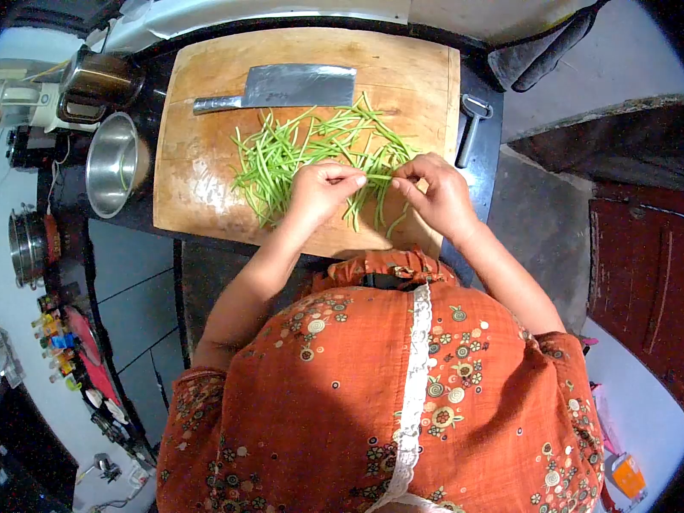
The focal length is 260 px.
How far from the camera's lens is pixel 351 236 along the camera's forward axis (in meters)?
0.483

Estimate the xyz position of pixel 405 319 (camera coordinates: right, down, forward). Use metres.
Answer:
(0.055, 0.054, 0.217)

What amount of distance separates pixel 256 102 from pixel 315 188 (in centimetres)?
28.6

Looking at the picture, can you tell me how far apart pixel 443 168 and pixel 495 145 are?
28.1 cm

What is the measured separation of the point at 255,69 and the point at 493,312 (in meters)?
0.562

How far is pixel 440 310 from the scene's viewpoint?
8.52 inches

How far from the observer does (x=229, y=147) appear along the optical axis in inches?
18.32

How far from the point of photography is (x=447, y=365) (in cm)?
18.2

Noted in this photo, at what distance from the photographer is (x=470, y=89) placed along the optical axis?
411 mm

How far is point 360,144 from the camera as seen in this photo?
43.4 centimetres

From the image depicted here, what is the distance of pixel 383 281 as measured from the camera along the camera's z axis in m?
0.315

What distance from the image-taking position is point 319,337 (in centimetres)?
21.1

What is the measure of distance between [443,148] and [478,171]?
0.304 feet

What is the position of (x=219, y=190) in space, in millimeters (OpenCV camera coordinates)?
(-251, -137, 489)

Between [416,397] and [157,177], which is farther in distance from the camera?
[157,177]

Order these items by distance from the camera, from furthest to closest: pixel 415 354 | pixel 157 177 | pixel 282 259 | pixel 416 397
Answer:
pixel 157 177, pixel 282 259, pixel 415 354, pixel 416 397

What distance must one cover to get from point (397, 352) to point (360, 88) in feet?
1.437

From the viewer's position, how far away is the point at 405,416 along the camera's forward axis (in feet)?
0.507

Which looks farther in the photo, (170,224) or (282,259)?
(170,224)

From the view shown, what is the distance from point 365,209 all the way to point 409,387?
1.116 feet

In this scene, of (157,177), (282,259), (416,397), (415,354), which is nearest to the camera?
(416,397)

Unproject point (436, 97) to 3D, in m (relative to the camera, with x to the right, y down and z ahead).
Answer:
(0.178, -0.294, 0.401)
